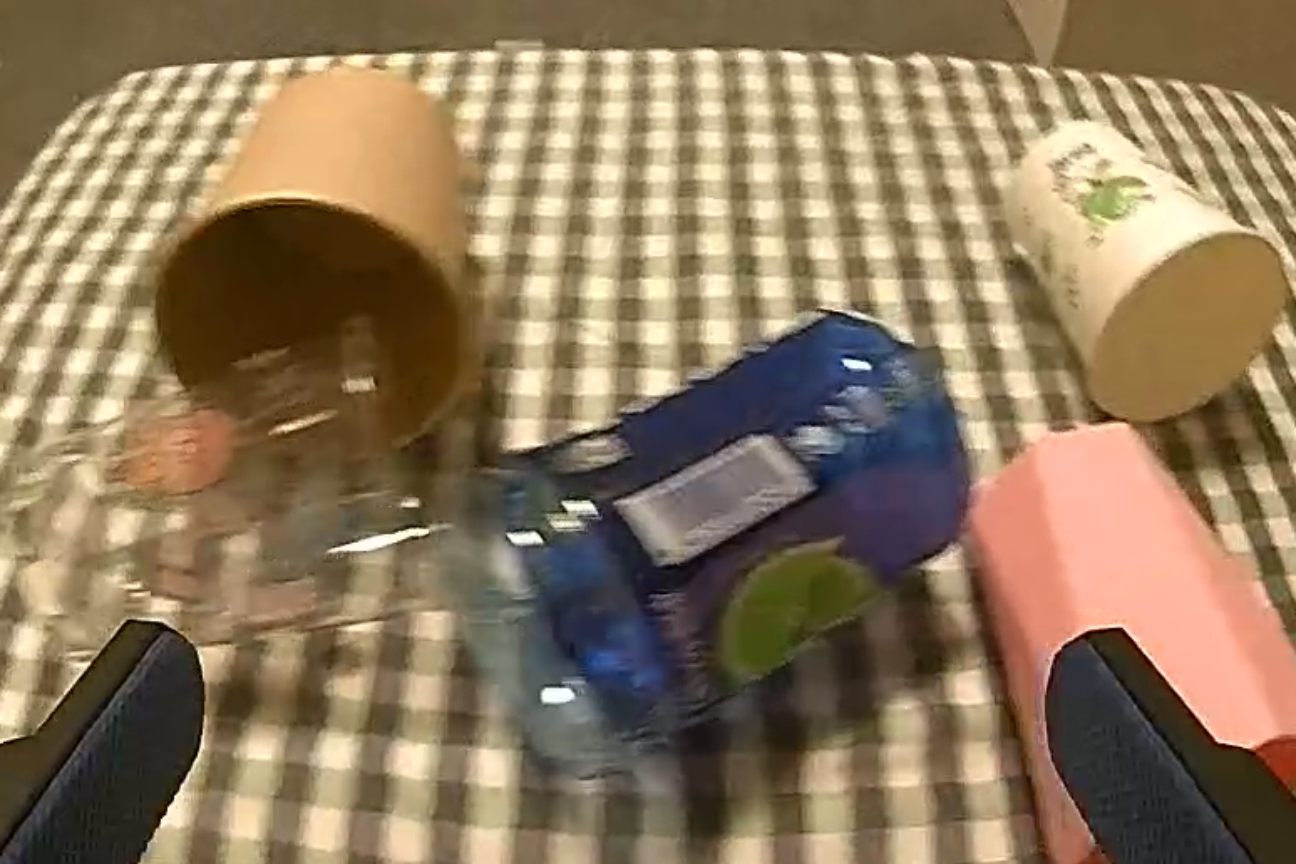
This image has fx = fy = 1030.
Suppose the camera were aimed squarely at the white printed cup at (x=1166, y=293). Which way, left or right, should it pan to center the blue bottle at (x=655, y=558)? Return JSON.
=> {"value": "left"}
To line the brown paper cup at (x=339, y=203) up vertically with the white printed cup at (x=1166, y=293) in the picture, must the brown paper cup at (x=339, y=203) slide to the right? Return JSON.
=> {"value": "yes"}
Sweeping across the picture rightward, which of the blue bottle at (x=655, y=558) or the brown paper cup at (x=339, y=203) gets touched last? Return JSON.
=> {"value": "the blue bottle"}
